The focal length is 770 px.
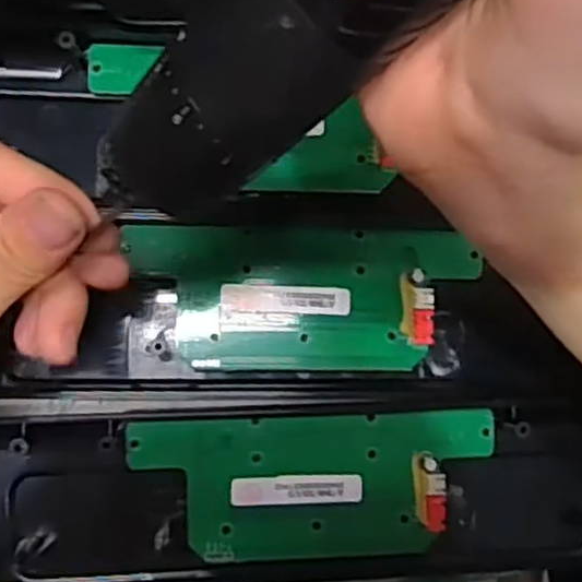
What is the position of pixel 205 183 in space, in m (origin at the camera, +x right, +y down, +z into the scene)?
(-0.020, -0.024, 0.178)

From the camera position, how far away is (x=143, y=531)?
287 millimetres

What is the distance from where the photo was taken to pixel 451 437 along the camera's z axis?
0.294 m

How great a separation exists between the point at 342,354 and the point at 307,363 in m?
0.014

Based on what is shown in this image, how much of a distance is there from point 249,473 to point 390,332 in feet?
0.248

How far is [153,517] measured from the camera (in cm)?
28.8

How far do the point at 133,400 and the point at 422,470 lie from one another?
11.3 cm

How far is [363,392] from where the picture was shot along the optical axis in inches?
11.92

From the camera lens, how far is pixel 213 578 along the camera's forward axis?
0.290 metres

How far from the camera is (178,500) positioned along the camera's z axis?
287 millimetres

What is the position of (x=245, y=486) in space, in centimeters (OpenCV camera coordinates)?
(-1.7, 7.3, 28.5)

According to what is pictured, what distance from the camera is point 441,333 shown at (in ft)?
1.007

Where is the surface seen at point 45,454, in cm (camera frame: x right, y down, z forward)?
(-9.2, 6.2, 28.7)

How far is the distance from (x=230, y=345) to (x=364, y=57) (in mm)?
157

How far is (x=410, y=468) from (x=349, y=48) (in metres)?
0.186

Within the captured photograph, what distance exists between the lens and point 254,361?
0.961ft

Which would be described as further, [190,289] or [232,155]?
[190,289]

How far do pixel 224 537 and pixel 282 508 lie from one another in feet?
0.079

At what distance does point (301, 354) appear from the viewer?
295 millimetres

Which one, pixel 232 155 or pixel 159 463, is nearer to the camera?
pixel 232 155
